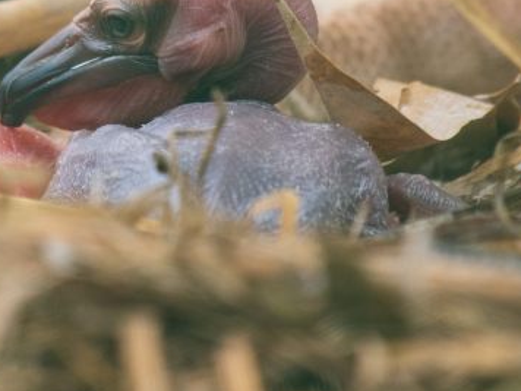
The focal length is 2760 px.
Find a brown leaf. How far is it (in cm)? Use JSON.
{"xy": [397, 113], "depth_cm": 50.9}
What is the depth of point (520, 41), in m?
0.586
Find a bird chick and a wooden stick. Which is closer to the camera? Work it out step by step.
Bird chick: pixel (231, 167), depth: about 47.5 cm
Wooden stick: pixel (44, 21), depth: about 56.7 cm
Comparison: 47.5 < 56.7
Closer to the camera: bird chick
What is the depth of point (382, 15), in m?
0.586
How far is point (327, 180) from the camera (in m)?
0.474
